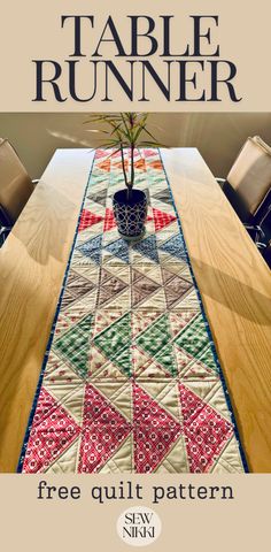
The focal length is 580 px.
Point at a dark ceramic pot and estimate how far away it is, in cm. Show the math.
Position in the image: (130, 213)
Edge pixels: (126, 190), (132, 239)
Size in the image = √((132 − 126)² + (239 − 190)²) = 49 px
Real size ≈ 17.0 cm
Distance = focal length × real size / size in the image = 580 × 17.0 / 49 = 201.2 cm
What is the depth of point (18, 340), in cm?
160.8
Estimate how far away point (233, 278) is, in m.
1.808
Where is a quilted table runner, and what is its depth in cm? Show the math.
Position in the image: (131, 350)
Edge pixels: (117, 154), (133, 472)
Size in the image = √((133 − 117)² + (472 − 154)²) = 318 px
Real size ≈ 85.3 cm
Distance = focal length × real size / size in the image = 580 × 85.3 / 318 = 155.6 cm
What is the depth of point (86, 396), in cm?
148.1
